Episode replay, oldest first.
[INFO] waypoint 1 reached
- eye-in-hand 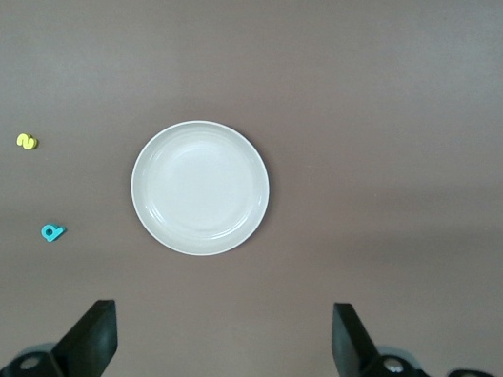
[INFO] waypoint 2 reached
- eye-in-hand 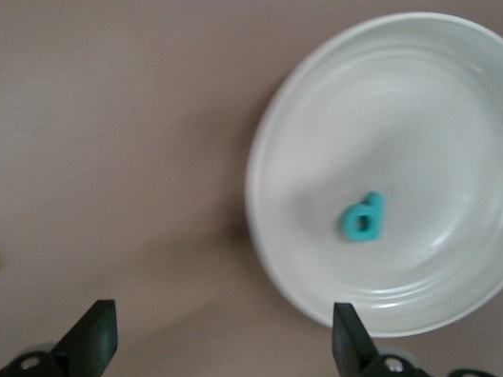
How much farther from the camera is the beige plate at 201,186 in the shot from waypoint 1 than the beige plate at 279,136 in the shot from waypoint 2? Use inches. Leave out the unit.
13.3
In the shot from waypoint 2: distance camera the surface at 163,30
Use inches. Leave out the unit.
8.2
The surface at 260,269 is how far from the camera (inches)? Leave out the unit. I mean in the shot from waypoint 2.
9.7
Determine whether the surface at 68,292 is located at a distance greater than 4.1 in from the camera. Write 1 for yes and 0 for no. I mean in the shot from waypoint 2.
1
